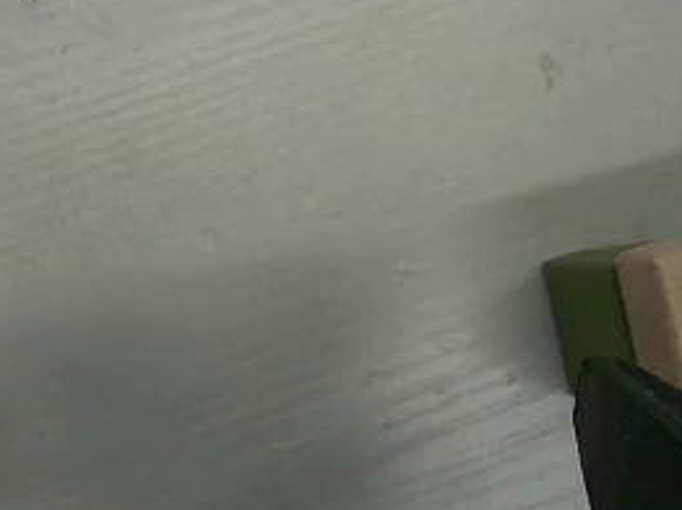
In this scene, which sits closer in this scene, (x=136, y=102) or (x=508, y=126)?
(x=136, y=102)

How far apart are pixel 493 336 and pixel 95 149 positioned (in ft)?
0.296

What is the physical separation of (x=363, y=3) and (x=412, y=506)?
0.104 m

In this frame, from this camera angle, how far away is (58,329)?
0.192 meters

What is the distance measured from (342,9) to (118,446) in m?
0.098

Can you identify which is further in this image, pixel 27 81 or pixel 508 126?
pixel 508 126

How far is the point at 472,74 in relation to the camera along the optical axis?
0.214 metres

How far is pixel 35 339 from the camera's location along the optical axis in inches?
7.51

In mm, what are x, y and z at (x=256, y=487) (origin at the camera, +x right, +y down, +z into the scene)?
(-17, 47, 203)

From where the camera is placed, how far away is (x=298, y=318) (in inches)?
8.07

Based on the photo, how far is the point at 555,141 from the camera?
21.9cm

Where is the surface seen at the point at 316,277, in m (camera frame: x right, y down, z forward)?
(-0.005, 0.005, 0.206)

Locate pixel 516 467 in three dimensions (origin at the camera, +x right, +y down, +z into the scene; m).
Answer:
(0.037, 0.045, 0.217)

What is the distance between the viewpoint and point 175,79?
198 mm

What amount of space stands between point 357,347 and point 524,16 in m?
0.079

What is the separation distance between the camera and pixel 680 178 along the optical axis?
0.226 metres

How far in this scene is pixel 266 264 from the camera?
8.01 inches

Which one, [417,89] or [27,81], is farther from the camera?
[417,89]

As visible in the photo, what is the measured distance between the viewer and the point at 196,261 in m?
0.200

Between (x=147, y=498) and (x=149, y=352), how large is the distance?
1.12 inches

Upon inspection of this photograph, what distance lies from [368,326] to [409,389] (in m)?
0.016
